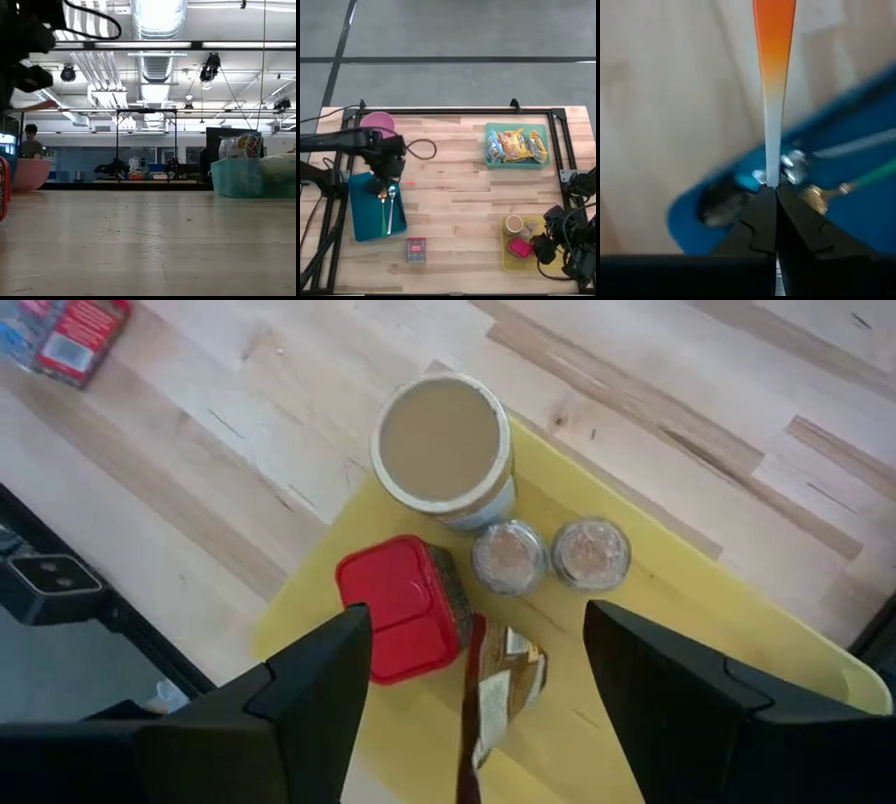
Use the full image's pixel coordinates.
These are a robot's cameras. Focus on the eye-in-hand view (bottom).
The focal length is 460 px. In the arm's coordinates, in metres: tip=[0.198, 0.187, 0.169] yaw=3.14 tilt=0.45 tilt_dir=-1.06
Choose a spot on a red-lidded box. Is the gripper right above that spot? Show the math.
Red-lidded box: pixel (397, 608)
Where the gripper would land: (524, 593)
Gap right in the picture ≈ -0.057 m
Gap up in the picture ≈ -0.005 m
Picture right, in the arm's axes = (cos(yaw), sin(yaw)) = (cos(3.14), sin(3.14)) = (-1.000, 0.002)
Picture up, in the arm's axes = (-sin(yaw), cos(yaw)) = (-0.002, -1.000)
Move = gap right × picture right + gap up × picture up = -0.057 × (-1.000, 0.002) + (-0.005) × (-0.002, -1.000) = (0.057, 0.005) m
New position = tip + move = (0.198, 0.187) + (0.057, 0.005) = (0.255, 0.192) m
Distance to move = √(0.057² + 0.005²) = 0.057 m
Lined up (within 0.02 m)? 0.057 ≥ 0.02, so no
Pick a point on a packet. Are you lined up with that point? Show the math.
Packet: pixel (507, 677)
Where the gripper would land: (524, 593)
Gap right in the picture ≈ -0.009 m
Gap up in the picture ≈ -0.043 m
Picture right, in the arm's axes = (cos(yaw), sin(yaw)) = (cos(3.14), sin(3.14)) = (-1.000, 0.002)
Picture up, in the arm's axes = (-sin(yaw), cos(yaw)) = (-0.002, -1.000)
Move = gap right × picture right + gap up × picture up = -0.009 × (-1.000, 0.002) + (-0.043) × (-0.002, -1.000) = (0.009, 0.043) m
New position = tip + move = (0.198, 0.187) + (0.009, 0.043) = (0.207, 0.230) m
Distance to move = √(0.009² + 0.043²) = 0.044 m
Lined up (within 0.02 m)? 0.044 ≥ 0.02, so no
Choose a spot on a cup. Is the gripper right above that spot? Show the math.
Cup: pixel (440, 447)
Where the gripper would land: (524, 593)
Gap right in the picture ≈ -0.030 m
Gap up in the picture ≈ 0.063 m
Picture right, in the arm's axes = (cos(yaw), sin(yaw)) = (cos(3.14), sin(3.14)) = (-1.000, 0.002)
Picture up, in the arm's axes = (-sin(yaw), cos(yaw)) = (-0.002, -1.000)
Move = gap right × picture right + gap up × picture up = -0.030 × (-1.000, 0.002) + 0.063 × (-0.002, -1.000) = (0.030, -0.063) m
New position = tip + move = (0.198, 0.187) + (0.030, -0.063) = (0.228, 0.124) m
Distance to move = √(0.030² + (-0.063)²) = 0.070 m
Lined up (within 0.02 m)? 0.070 ≥ 0.02, so no
